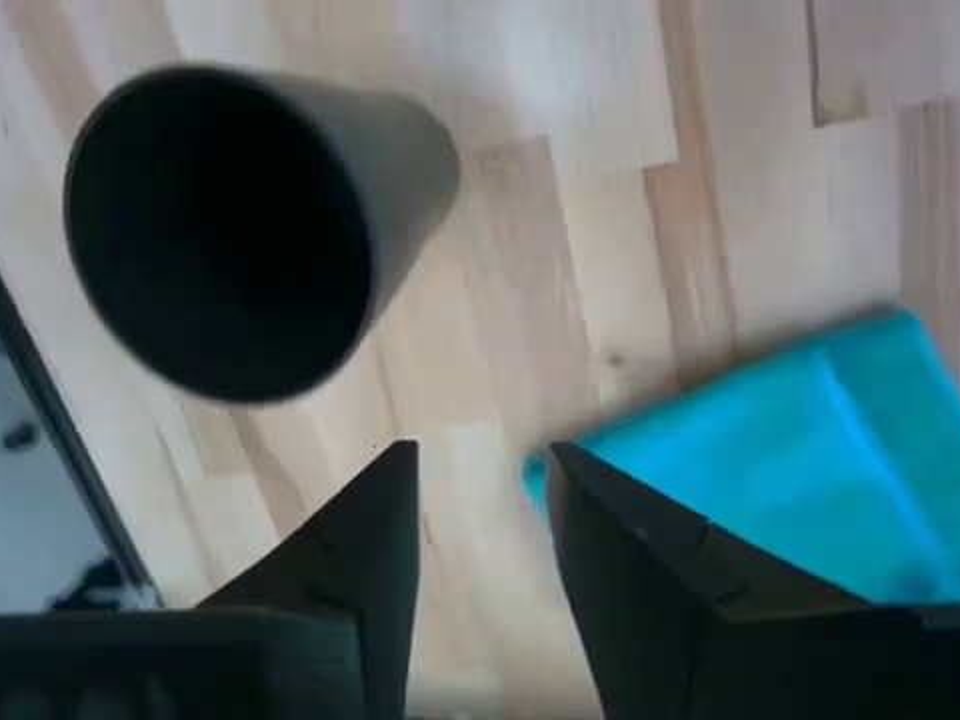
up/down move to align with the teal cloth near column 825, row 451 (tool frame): down by 2.5 inches
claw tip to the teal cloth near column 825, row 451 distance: 7.6 inches
